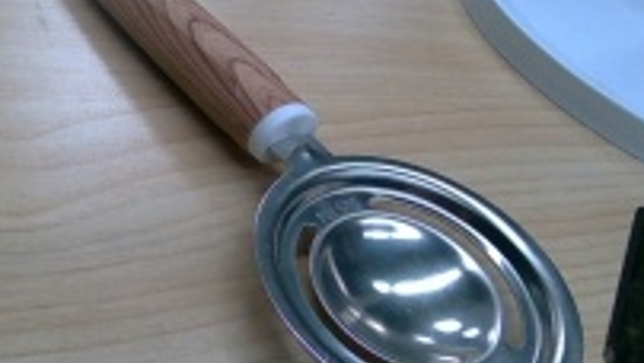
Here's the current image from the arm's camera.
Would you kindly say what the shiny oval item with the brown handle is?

It looks like an egg separator.

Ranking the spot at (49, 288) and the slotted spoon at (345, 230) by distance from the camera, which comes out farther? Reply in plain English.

The slotted spoon at (345, 230), I'd say.

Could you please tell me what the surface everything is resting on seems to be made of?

It seems to be made of light wood or a wood-look laminate.

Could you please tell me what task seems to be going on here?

No clear action is visible, but the camera may be approaching a kitchen utensil lying on a table.

